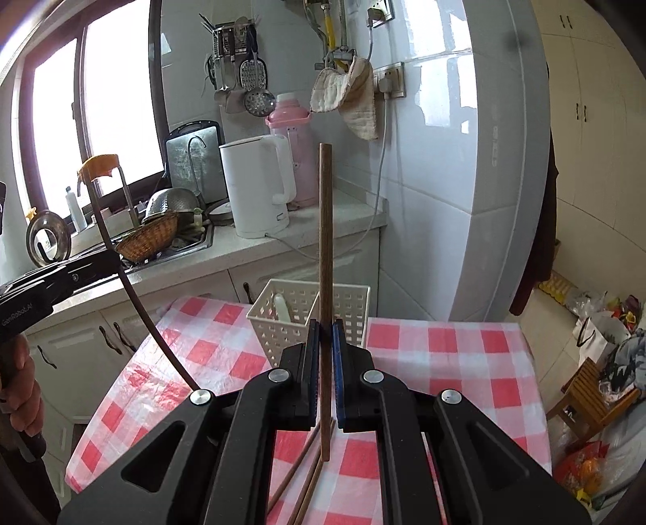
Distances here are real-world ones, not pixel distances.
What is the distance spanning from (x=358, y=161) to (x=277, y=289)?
0.552 m

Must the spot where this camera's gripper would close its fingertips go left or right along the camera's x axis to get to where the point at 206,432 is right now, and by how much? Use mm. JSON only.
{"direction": "left", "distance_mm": 35}

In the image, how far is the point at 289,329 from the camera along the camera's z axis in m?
0.300

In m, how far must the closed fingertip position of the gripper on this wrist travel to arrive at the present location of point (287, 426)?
0.067

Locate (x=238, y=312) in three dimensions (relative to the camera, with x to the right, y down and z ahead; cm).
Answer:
(-19.4, 10.2, 53.4)

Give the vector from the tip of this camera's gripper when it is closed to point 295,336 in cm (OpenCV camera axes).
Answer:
(-3.8, 5.1, 17.6)

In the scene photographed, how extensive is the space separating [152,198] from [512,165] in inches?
39.82

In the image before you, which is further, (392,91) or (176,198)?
(176,198)

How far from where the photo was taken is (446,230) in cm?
47.9

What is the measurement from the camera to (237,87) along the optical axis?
648 mm

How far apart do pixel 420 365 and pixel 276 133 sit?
683 mm

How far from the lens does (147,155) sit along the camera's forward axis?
0.908 metres

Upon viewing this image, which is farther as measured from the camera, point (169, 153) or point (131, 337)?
point (169, 153)

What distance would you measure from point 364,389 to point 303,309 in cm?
31.0

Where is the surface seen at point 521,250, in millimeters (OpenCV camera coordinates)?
(497, -41, 487)

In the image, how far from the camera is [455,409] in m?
0.059

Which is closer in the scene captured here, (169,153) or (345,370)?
(345,370)

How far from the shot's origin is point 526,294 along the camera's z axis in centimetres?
60.5

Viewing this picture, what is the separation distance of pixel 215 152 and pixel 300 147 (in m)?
0.463

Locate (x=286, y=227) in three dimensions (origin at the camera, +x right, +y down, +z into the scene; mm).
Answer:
(-102, -105, 661)

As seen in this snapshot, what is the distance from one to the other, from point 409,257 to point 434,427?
2.032 ft

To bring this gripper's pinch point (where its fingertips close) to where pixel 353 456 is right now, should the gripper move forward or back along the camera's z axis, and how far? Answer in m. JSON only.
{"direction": "forward", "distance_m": 0.134}

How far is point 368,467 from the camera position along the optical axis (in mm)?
246

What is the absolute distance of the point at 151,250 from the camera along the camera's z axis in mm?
562

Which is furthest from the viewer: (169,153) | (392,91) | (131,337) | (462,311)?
(169,153)

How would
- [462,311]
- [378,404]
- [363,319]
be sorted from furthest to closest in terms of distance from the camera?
[462,311], [363,319], [378,404]

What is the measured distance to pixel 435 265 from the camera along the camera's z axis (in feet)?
1.789
